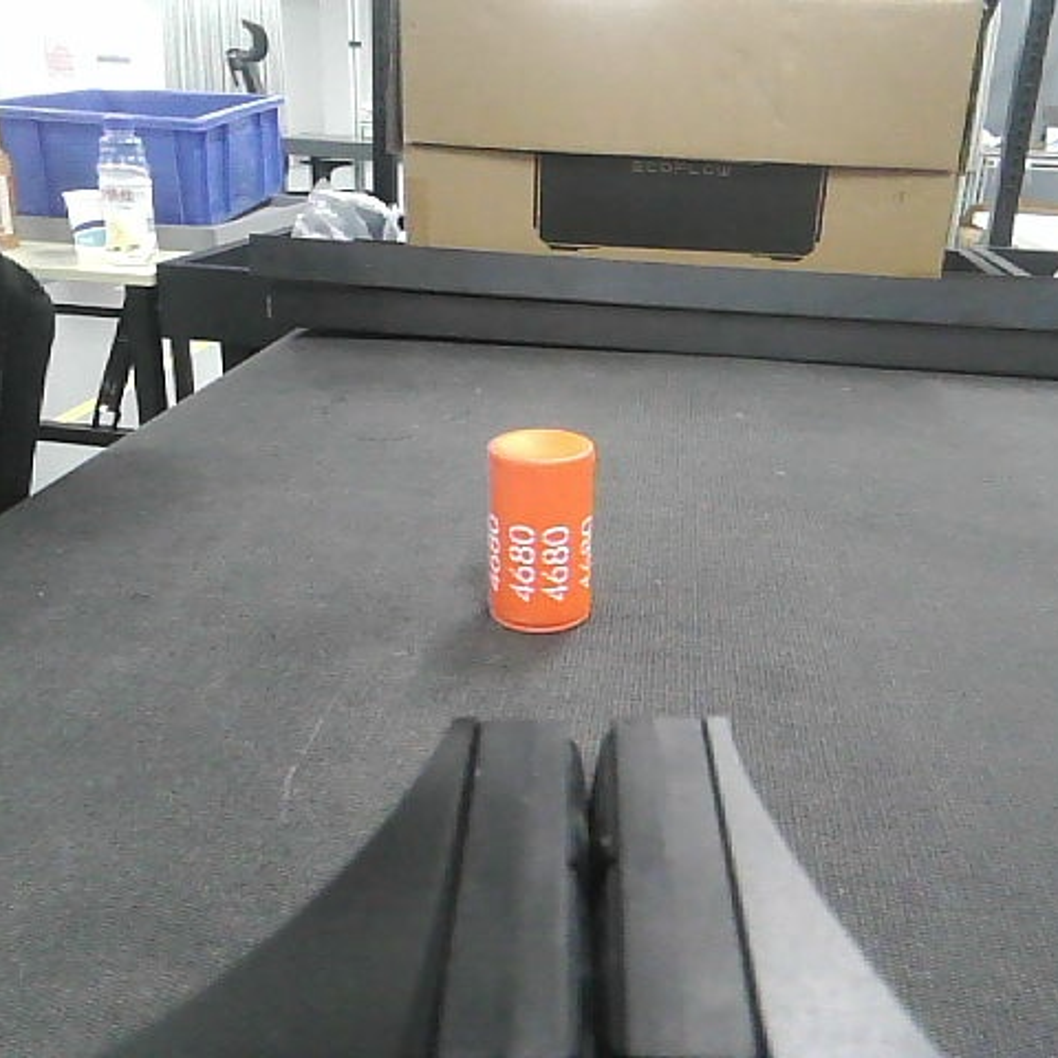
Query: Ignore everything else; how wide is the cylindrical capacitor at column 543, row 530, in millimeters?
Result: ~43 mm
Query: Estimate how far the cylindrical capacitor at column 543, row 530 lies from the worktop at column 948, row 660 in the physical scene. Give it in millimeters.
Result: ~179 mm
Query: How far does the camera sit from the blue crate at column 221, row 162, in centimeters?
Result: ~153.3 cm
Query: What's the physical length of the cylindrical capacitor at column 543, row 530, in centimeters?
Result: ~8.7 cm
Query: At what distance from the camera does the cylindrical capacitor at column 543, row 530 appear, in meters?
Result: ~0.444 m
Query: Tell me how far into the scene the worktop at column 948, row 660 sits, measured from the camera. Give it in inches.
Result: ~18.1 in
